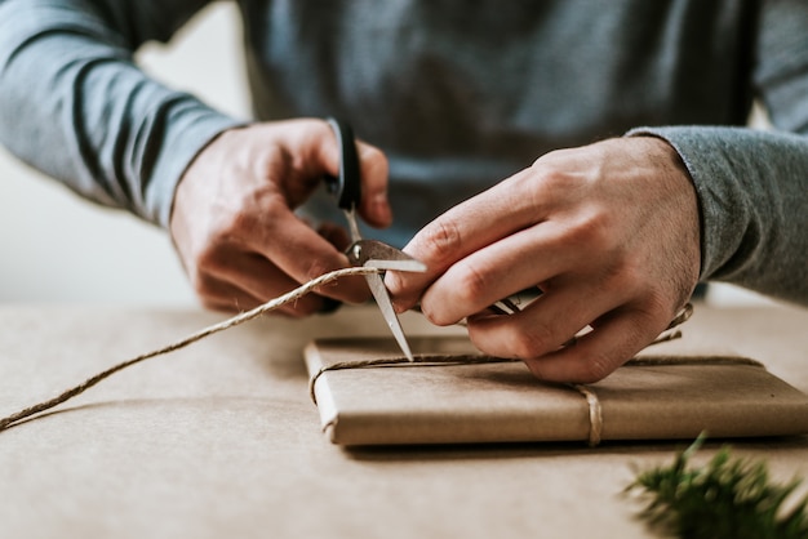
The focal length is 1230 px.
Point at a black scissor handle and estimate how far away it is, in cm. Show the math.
Pixel: (346, 168)
Endpoints: (342, 121), (349, 210)
Span in pixels = sqrt((349 - 342)^2 + (210 - 121)^2) = 89 px
Physical span ≈ 4.6 cm
Distance from the camera = focal length * physical span / span in pixels = 1230 * 4.6 / 89 = 63.6 cm
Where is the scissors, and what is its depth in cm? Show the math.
Pixel: (367, 246)
Endpoints: (331, 117), (411, 360)
Span in pixels = sqrt((411 - 331)^2 + (360 - 117)^2) = 256 px
Physical span ≈ 12.1 cm
Distance from the camera = focal length * physical span / span in pixels = 1230 * 12.1 / 256 = 58.1 cm
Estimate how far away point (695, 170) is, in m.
0.539
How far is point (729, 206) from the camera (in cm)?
55.0
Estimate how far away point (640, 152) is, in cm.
54.2
